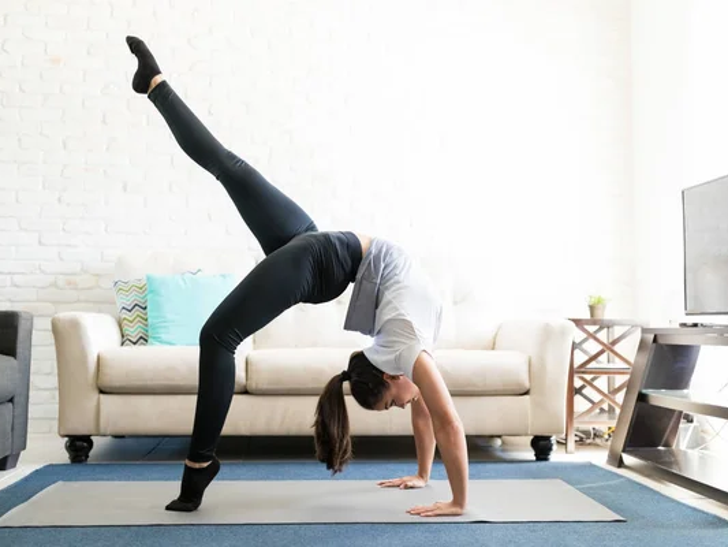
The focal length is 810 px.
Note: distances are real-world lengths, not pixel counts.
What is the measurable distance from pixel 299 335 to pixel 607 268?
1900 millimetres

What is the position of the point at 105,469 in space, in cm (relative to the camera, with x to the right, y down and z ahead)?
(-106, 80, 330)

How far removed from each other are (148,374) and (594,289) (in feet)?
8.67

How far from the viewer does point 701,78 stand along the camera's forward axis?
13.7ft

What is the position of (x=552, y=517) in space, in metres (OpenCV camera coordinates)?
(0.56, 0.73, 2.42)

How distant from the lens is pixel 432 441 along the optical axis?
284cm

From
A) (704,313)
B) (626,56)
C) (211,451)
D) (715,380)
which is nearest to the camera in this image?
(211,451)

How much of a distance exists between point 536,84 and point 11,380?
130 inches

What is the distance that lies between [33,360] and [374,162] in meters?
2.20

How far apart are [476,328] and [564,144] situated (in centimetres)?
135

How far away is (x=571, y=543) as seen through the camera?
214 centimetres

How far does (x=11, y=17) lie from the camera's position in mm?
4517

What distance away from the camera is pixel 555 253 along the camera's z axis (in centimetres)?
474

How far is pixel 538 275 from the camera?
15.5 feet

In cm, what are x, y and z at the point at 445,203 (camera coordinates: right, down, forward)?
(48, -41, 469)

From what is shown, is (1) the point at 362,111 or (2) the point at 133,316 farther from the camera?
(1) the point at 362,111

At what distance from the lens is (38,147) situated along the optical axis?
449 centimetres

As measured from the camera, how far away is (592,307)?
4205 mm

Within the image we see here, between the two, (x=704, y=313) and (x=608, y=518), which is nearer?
(x=608, y=518)

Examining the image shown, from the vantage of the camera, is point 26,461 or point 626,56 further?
point 626,56

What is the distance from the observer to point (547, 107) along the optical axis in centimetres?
482

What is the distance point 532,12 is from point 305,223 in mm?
2796

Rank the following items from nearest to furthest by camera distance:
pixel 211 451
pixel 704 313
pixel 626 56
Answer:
1. pixel 211 451
2. pixel 704 313
3. pixel 626 56
